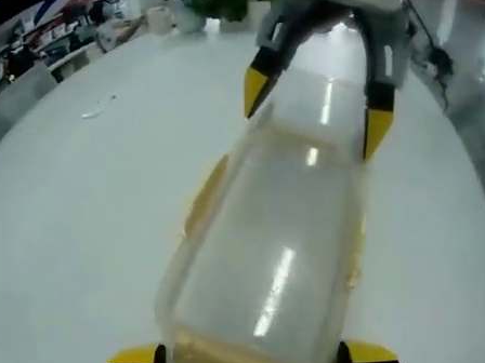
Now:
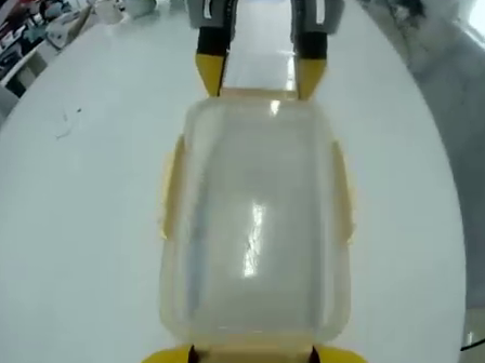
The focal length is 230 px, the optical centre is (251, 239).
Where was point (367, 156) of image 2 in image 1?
[417, 180]
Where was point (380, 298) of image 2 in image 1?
[434, 338]
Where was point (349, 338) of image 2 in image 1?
out of view
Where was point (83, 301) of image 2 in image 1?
[57, 287]
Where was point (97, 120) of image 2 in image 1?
[130, 105]
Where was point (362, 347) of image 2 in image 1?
out of view
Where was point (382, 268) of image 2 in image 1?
[437, 302]
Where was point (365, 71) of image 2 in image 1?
[407, 106]
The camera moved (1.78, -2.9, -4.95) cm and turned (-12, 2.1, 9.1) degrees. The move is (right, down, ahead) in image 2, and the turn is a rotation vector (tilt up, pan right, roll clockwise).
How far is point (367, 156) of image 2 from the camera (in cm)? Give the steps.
Match in image 1: (417, 180)
Lens distortion: too large to triangulate
Depth ≈ 21.6 cm
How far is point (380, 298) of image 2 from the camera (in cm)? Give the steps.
Match in image 1: (434, 338)
Lens distortion: too large to triangulate
Depth ≈ 17.7 cm
